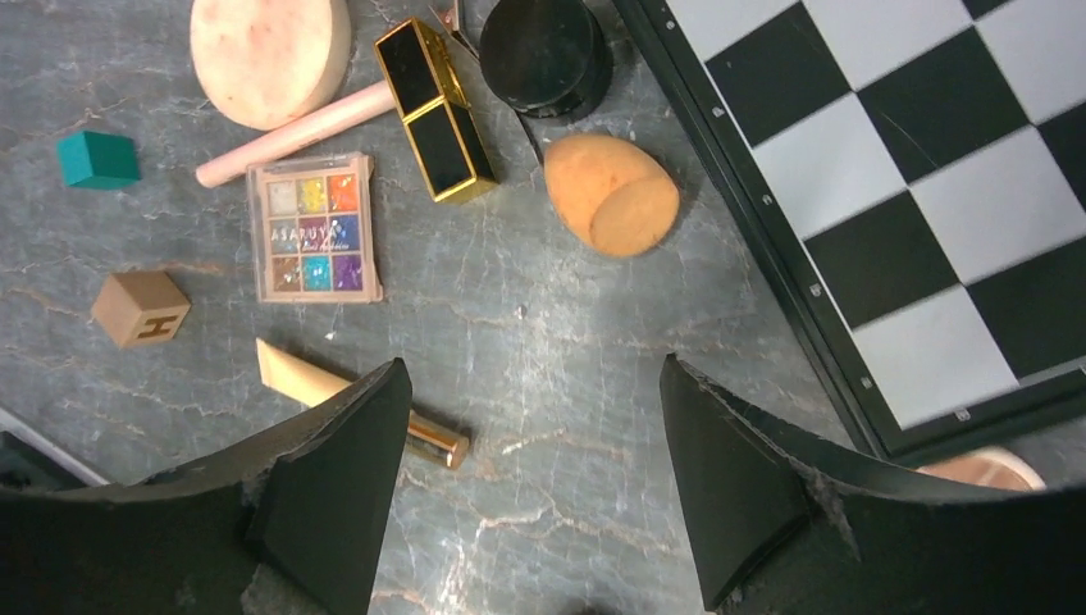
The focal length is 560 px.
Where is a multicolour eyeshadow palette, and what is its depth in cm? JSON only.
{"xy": [306, 191], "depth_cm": 27.2}
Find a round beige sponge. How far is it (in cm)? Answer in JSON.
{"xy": [269, 44], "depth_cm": 26.3}
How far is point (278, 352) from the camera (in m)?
0.283
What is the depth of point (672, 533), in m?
0.236
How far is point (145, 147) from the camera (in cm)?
31.6
